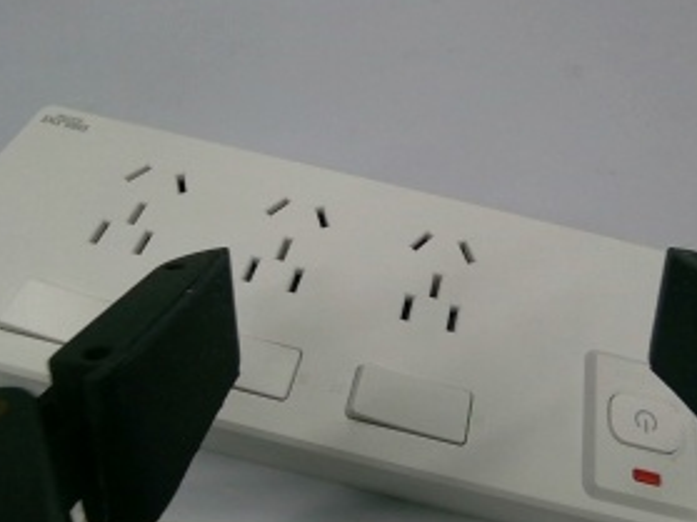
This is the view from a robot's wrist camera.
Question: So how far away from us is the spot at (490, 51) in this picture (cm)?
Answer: It's roughly 25.1cm from the lens.

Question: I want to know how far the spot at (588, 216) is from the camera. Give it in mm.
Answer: That's 194mm.

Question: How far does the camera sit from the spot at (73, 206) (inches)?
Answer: Looks like 6.5in.

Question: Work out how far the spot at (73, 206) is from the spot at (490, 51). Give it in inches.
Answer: About 7.4in, straight-line.

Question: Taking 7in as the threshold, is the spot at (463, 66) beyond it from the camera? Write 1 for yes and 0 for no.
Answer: 1

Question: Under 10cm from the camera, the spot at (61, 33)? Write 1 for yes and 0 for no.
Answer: 0

